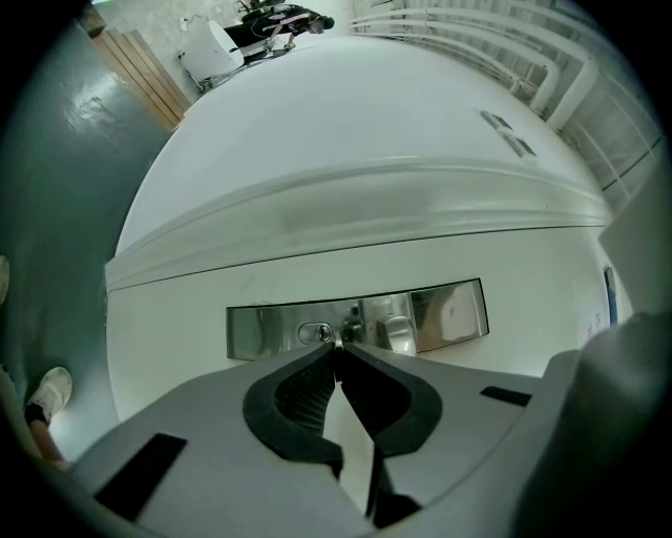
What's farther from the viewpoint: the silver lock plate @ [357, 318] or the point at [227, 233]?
point at [227, 233]
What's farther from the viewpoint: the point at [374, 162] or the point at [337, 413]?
point at [374, 162]
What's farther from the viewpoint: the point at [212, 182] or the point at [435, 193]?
point at [212, 182]
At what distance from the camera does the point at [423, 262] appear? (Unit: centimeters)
16.9
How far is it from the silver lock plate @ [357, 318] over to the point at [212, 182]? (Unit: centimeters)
33.3
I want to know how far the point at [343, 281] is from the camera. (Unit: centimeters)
17.5
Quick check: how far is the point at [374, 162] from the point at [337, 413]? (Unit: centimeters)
30.9
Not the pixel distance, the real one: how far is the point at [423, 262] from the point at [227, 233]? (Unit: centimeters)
26.4
